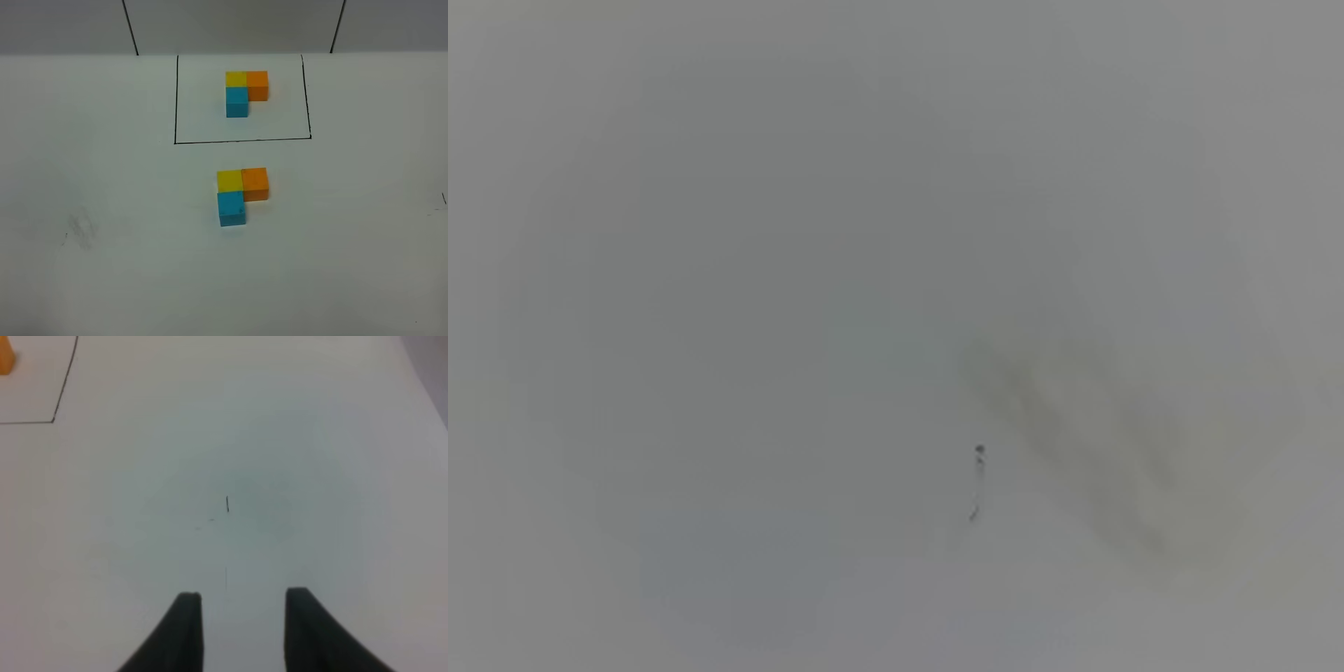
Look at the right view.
Prompt: Which one is deeper in the image, the spot at pixel (833,104) or the spot at pixel (932,540)? Reply in plain English.
Response: Between the spot at pixel (932,540) and the spot at pixel (833,104), the one lying at greater depth is the spot at pixel (833,104).

Prompt: Would you say the spot at pixel (1195,609) lies more than 520 millimeters from where the camera is? Reply YES or NO.
Response: NO

Prompt: Depth of the white table @ (773,258) from the viewer? Reply in plain English.
Response: The camera sees the white table @ (773,258) at a depth of 387 millimeters.

Prompt: What is the distance between the camera and the spot at pixel (1339,591)? Reply in plain English.
Response: The spot at pixel (1339,591) sits 347 millimeters from the camera.

Prompt: Tell me the distance between the white table @ (773,258) and the spot at pixel (820,295). Reply in plain English.
Response: A string stretched from the white table @ (773,258) to the spot at pixel (820,295) would measure 17 millimeters.

Prompt: The spot at pixel (706,360) — depth? Reply in plain English.
Response: The estimated depth of the spot at pixel (706,360) from the camera is 371 millimeters.

Prompt: Please report the distance between the lens and the spot at pixel (820,295). Reply in plain English.
Response: From the lens, the spot at pixel (820,295) is about 382 millimeters away.

